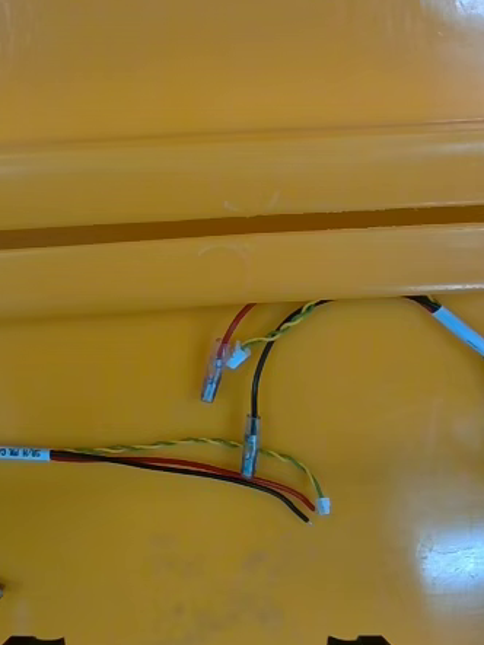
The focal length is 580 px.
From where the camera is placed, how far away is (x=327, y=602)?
0.738 feet

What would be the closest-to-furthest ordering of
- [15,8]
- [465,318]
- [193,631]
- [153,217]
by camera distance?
[153,217] < [15,8] < [465,318] < [193,631]

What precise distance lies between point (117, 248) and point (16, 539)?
0.14 m

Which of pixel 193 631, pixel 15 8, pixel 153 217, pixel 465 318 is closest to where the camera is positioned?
pixel 153 217

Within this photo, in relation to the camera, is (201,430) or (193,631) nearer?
(201,430)

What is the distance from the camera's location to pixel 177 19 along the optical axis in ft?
0.56

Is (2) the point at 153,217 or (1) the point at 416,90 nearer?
(2) the point at 153,217

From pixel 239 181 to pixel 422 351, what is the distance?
0.360 ft

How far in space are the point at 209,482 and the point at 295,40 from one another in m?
0.15

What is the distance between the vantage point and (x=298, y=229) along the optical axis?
0.12 meters

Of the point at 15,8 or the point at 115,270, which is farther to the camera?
the point at 15,8

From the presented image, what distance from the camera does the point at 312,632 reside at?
0.23m

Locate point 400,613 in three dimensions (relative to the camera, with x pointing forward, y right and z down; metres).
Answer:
(0.230, 0.065, 0.119)

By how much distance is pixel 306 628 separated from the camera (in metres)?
0.23

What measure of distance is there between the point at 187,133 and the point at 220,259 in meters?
0.07

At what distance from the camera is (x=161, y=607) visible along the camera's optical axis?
219mm

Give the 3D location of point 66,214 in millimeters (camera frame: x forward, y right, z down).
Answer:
(118, -36, -22)

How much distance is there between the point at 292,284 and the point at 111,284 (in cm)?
3.9

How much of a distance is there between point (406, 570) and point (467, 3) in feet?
0.64

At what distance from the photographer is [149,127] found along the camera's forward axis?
6.90 inches

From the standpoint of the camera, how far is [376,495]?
0.21 meters

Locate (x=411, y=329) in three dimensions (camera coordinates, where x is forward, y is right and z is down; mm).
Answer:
(199, 57, 3)

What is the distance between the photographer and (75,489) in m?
0.20
